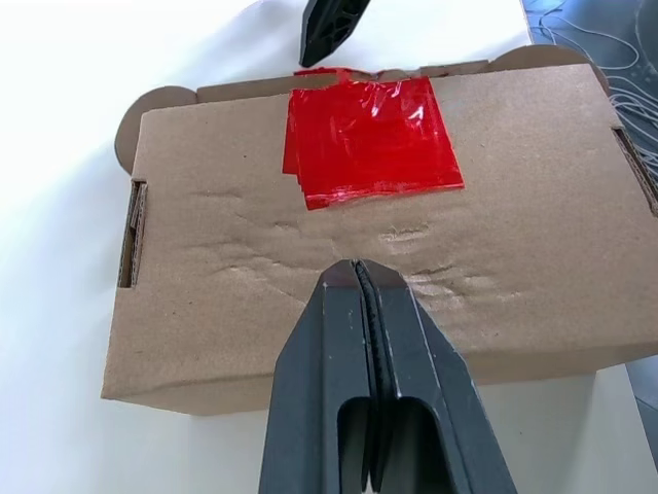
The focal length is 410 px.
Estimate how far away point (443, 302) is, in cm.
10.4
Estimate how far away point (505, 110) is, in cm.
13.2
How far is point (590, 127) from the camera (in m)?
0.127
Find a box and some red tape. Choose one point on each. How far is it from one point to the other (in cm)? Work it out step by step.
Box: pixel (258, 279), depth ≈ 11.0 cm
Red tape: pixel (370, 139), depth ≈ 12.8 cm
Difference in the image plane ≈ 5.4 cm
Depth difference = 12.8 - 11.0 = 1.8 cm
Straight-line distance = √(difference in the image plane² + depth difference²) = √(5.4² + 1.8²) = 5.7 cm
